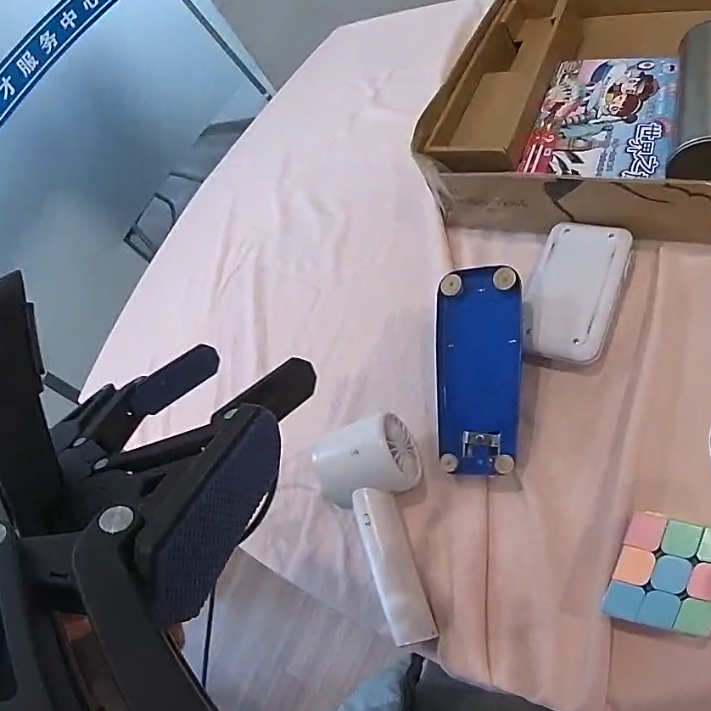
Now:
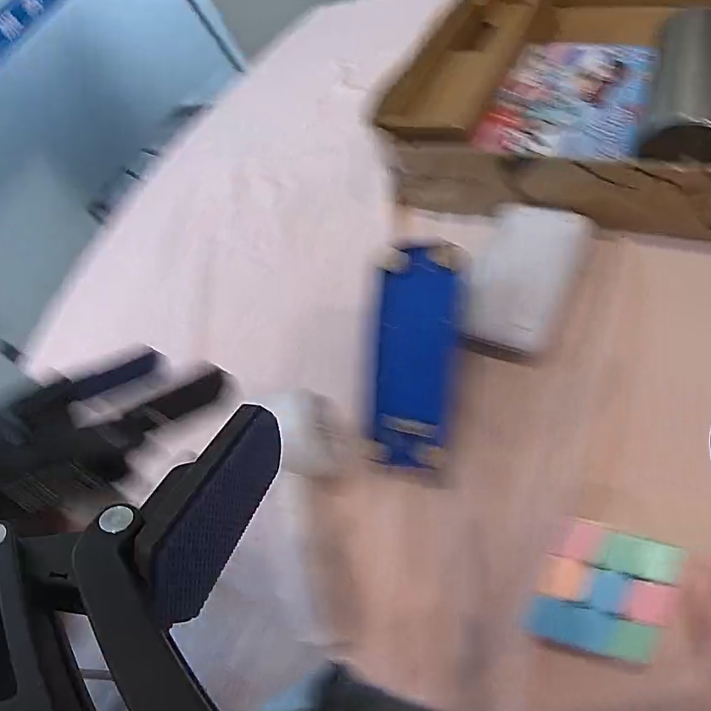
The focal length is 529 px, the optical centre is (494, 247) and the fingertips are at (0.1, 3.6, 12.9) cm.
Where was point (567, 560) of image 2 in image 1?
[631, 548]
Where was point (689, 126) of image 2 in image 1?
out of view
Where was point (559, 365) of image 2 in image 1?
[611, 372]
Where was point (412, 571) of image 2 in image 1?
[490, 569]
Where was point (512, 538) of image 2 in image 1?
[581, 532]
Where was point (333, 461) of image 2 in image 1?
[408, 475]
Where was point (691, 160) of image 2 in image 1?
out of view
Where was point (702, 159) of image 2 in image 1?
out of view
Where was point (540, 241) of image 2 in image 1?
[585, 256]
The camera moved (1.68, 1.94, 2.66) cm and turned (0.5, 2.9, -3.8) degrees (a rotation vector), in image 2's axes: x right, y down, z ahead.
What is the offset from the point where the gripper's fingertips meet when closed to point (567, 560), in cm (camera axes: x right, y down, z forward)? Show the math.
Same point in image 1: (631, 548)
Lens distortion: too large to triangulate
Estimated depth ≈ 23.4 cm
Right of the camera ≈ 3.7 cm
Down from the camera ≈ 16.0 cm
Offset = (right, down, depth) - fingertips = (3.7, 16.0, 23.4) - (0.1, 3.6, 12.9) = (3.6, 12.4, 10.5) cm
Between the fingers? no
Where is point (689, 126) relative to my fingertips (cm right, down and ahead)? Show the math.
Same point in image 1: out of view, so can't triangulate
Estimated depth ≈ 32.4 cm
Right of the camera ≈ 12.8 cm
Down from the camera ≈ -7.9 cm
Offset = (right, down, depth) - fingertips = (12.8, -7.9, 32.4) - (0.1, 3.6, 12.9) = (12.7, -11.5, 19.5) cm
Between the fingers? no
